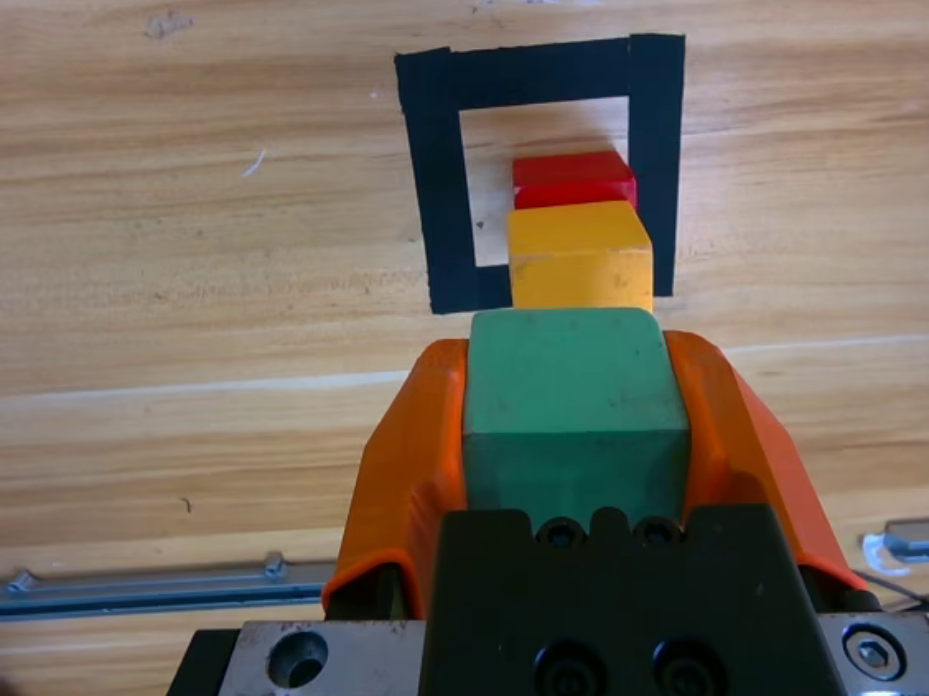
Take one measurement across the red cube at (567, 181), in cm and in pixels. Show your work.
Physical span ~ 4.0 cm
Opposite edges: (513, 181), (634, 181)
Span in pixels = 634 - 513 = 121 px
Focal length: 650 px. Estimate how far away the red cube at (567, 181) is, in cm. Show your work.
Distance from the camera = focal length * physical span / span in pixels = 650 * 4.0 / 121 = 21.5 cm
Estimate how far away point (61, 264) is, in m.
0.261
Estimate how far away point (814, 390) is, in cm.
29.9
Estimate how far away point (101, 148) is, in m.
0.240
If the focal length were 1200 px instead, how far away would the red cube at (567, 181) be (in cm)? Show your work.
Distance from the camera = focal length * physical span / span in pixels = 1200 * 4.0 / 121 = 39.7 cm
